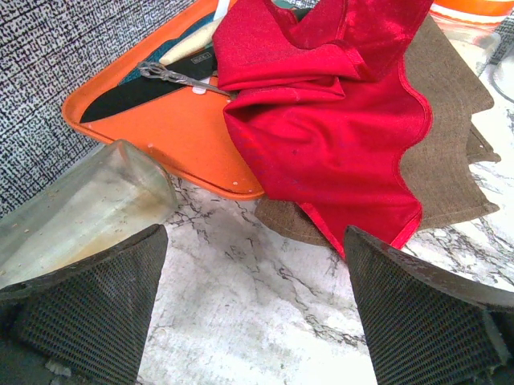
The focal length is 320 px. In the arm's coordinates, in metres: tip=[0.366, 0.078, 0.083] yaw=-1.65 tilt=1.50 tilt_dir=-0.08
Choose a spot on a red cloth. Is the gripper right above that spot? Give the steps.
Red cloth: at (321, 119)
Where the gripper would land: (240, 288)
Gap right in the picture ≈ 0.056 m
Gap up in the picture ≈ 0.109 m
Picture right, in the arm's axes = (cos(yaw), sin(yaw)) = (cos(-1.65), sin(-1.65)) = (-0.079, -0.997)
Picture up, in the arm's axes = (-sin(yaw), cos(yaw)) = (0.997, -0.079)
Move = gap right × picture right + gap up × picture up = 0.056 × (-0.079, -0.997) + 0.109 × (0.997, -0.079) = (0.104, -0.064) m
New position = tip + move = (0.366, 0.078) + (0.104, -0.064) = (0.470, 0.014) m
Length of the move = √(0.104² + (-0.064)²) = 0.122 m
Lined up (within 0.02 m)? 0.122 ≥ 0.02, so no
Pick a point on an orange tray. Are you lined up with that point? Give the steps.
Orange tray: at (160, 135)
Where the gripper would land: (240, 288)
Gap right in the picture ≈ -0.078 m
Gap up in the picture ≈ 0.136 m
Picture right, in the arm's axes = (cos(yaw), sin(yaw)) = (cos(-1.65), sin(-1.65)) = (-0.079, -0.997)
Picture up, in the arm's axes = (-sin(yaw), cos(yaw)) = (0.997, -0.079)
Move = gap right × picture right + gap up × picture up = -0.078 × (-0.079, -0.997) + 0.136 × (0.997, -0.079) = (0.142, 0.067) m
New position = tip + move = (0.366, 0.078) + (0.142, 0.067) = (0.508, 0.145) m
Length of the move = √(0.142² + 0.067²) = 0.157 m
Lined up (within 0.02 m)? 0.157 ≥ 0.02, so no
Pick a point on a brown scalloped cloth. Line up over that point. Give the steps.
Brown scalloped cloth: at (450, 143)
Where the gripper would land: (240, 288)
Gap right in the picture ≈ 0.183 m
Gap up in the picture ≈ 0.127 m
Picture right, in the arm's axes = (cos(yaw), sin(yaw)) = (cos(-1.65), sin(-1.65)) = (-0.079, -0.997)
Picture up, in the arm's axes = (-sin(yaw), cos(yaw)) = (0.997, -0.079)
Move = gap right × picture right + gap up × picture up = 0.183 × (-0.079, -0.997) + 0.127 × (0.997, -0.079) = (0.112, -0.192) m
New position = tip + move = (0.366, 0.078) + (0.112, -0.192) = (0.478, -0.114) m
Length of the move = √(0.112² + (-0.192)²) = 0.222 m
Lined up to begin with (within 0.02 m)? 0.222 ≥ 0.02, so no
